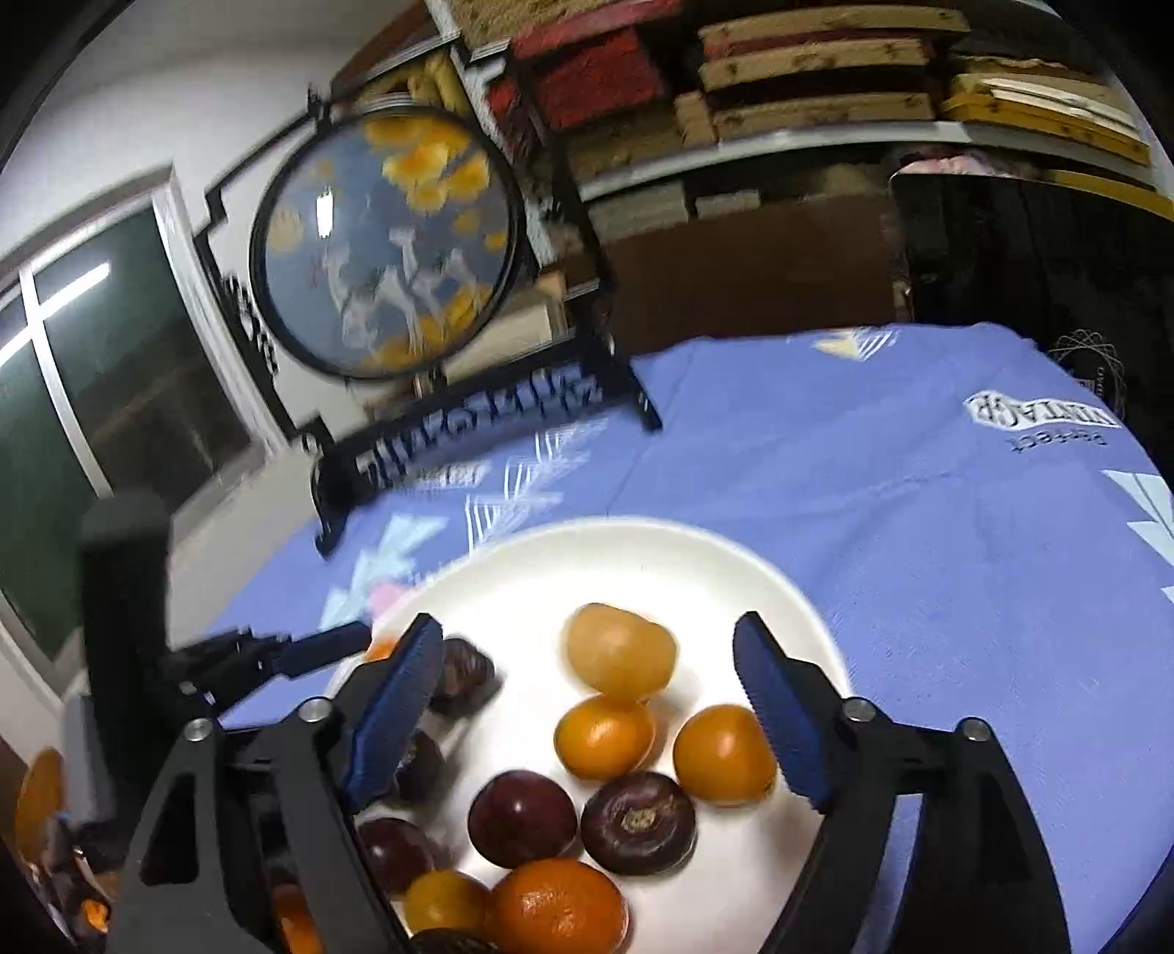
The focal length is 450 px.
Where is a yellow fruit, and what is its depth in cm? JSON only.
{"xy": [621, 654], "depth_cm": 15.1}
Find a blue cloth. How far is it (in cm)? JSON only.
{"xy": [976, 534], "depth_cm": 17.6}
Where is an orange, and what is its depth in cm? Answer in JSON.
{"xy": [723, 759], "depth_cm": 12.3}
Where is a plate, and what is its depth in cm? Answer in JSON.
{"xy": [511, 594], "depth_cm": 25.8}
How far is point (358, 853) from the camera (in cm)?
4.3
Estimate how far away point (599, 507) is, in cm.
33.3
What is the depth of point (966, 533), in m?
0.180
